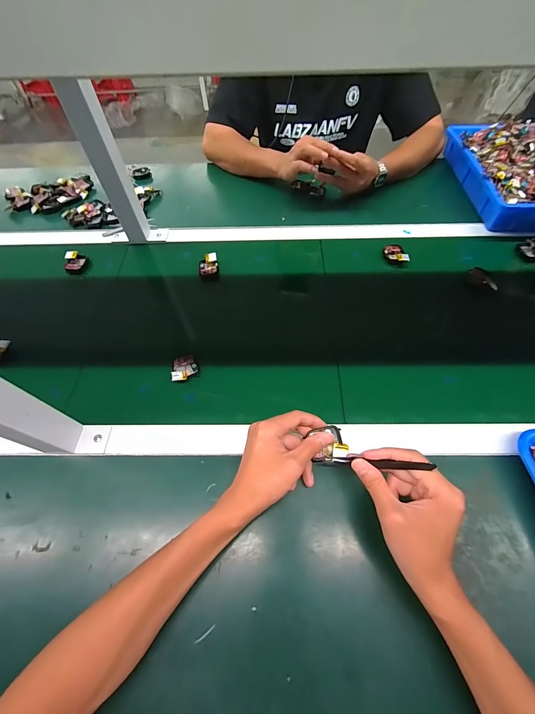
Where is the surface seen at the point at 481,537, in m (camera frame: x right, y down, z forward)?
(0.245, 0.206, 0.331)

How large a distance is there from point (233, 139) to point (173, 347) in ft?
1.79

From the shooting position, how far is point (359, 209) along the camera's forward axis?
680 mm

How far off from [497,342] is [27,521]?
4.473ft

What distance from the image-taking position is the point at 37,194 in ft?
2.29

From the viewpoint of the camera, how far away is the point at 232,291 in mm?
869

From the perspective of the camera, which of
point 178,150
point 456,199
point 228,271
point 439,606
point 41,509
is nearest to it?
point 439,606

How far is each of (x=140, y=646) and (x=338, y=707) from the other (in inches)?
7.52

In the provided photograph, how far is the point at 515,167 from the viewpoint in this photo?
2.133 ft

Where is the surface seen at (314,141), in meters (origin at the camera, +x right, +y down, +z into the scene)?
(0.093, -0.423, 0.572)

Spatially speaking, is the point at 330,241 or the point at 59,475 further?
the point at 330,241

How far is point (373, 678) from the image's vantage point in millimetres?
280

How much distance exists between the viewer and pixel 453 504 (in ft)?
0.87

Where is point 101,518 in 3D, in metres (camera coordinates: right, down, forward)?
(-0.199, 0.193, 0.349)

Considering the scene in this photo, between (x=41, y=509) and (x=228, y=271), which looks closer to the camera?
(x=41, y=509)

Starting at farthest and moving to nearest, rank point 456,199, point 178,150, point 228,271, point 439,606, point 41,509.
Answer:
point 178,150 → point 456,199 → point 228,271 → point 41,509 → point 439,606

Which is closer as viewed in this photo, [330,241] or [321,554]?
[321,554]

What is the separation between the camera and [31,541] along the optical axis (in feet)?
1.11

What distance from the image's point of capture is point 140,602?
264 millimetres

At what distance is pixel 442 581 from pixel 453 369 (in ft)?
1.00

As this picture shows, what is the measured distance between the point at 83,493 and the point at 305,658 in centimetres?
30.3

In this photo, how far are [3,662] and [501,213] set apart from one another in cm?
96.5

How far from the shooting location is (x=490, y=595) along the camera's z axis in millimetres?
308
